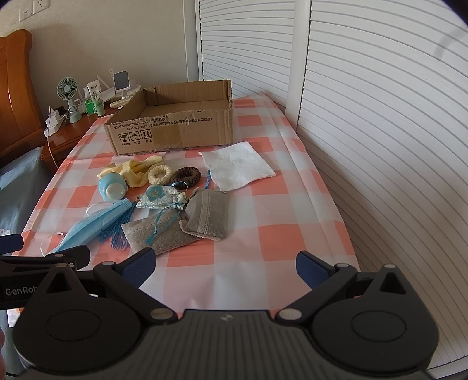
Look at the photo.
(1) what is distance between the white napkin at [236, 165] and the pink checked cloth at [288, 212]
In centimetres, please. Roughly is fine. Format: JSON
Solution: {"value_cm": 13}
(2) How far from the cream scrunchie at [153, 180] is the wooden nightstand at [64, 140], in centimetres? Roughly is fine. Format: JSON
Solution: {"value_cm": 62}
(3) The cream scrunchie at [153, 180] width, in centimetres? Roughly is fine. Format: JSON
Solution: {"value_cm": 4}
